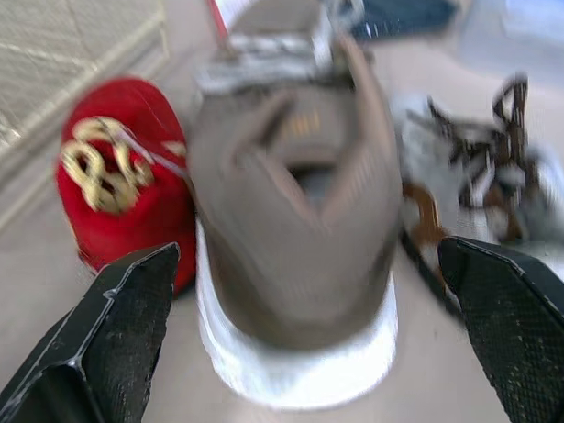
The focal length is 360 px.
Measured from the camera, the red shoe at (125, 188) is 15.4 centimeters away.
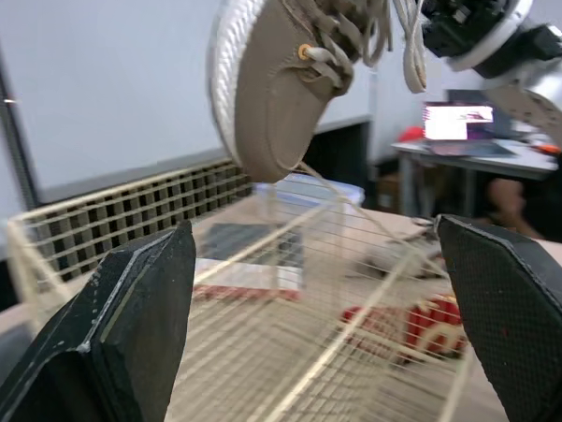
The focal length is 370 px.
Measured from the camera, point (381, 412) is 32.7 centimeters away.
